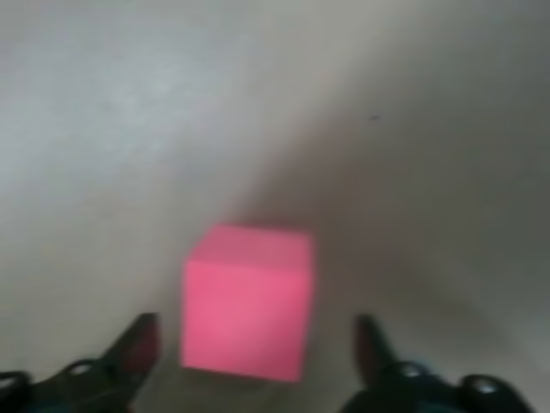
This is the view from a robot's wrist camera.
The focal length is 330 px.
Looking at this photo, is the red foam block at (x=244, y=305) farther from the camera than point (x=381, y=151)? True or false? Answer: false
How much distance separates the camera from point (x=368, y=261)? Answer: 0.206 meters
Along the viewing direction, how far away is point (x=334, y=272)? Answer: 0.210 meters
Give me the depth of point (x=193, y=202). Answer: 0.206 meters
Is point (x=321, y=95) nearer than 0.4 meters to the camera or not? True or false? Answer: true
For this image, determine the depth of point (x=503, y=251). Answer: 0.198 meters
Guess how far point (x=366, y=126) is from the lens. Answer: 0.187 meters
